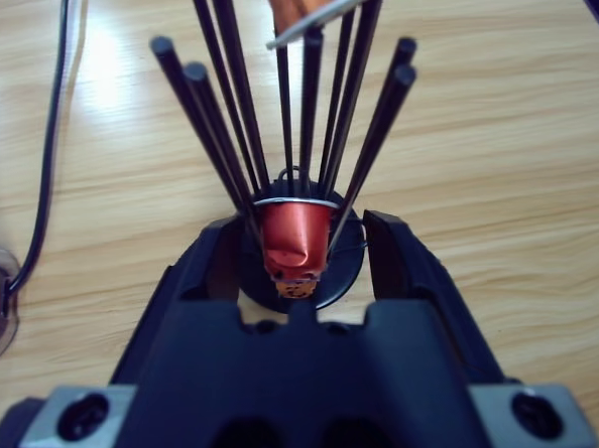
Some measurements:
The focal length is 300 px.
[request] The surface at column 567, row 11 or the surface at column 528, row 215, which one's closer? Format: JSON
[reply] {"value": "surface at column 528, row 215"}
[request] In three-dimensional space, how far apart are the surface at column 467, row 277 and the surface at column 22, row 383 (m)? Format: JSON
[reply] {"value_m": 0.344}
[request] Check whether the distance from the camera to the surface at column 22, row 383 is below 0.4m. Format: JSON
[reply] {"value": true}
